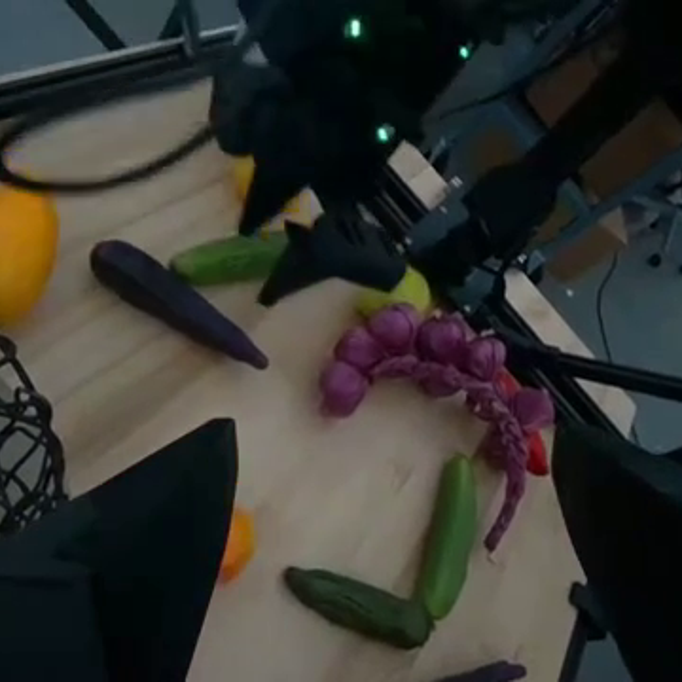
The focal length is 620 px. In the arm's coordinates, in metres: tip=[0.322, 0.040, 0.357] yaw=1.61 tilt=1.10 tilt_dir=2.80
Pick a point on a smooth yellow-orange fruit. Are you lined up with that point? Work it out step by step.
Smooth yellow-orange fruit: at (17, 233)
Where the gripper would land if lowered vertically: below the picture
Gap right in the picture ≈ -0.083 m
Gap up in the picture ≈ 0.265 m
Picture right, in the arm's axes = (cos(yaw), sin(yaw)) = (cos(1.61), sin(1.61)) = (-0.039, 0.999)
Picture up, in the arm's axes = (-sin(yaw), cos(yaw)) = (-0.999, -0.039)
Move = gap right * picture right + gap up * picture up = -0.083 * (-0.039, 0.999) + 0.265 * (-0.999, -0.039) = (-0.261, -0.093) m
Target = tip + move = (0.322, 0.040) + (-0.261, -0.093) = (0.061, -0.053) m
Length of the move = sqrt((-0.261)^2 + (-0.093)^2) = 0.277 m
Lined up (within 0.02 m)? 0.277 >= 0.02, so no
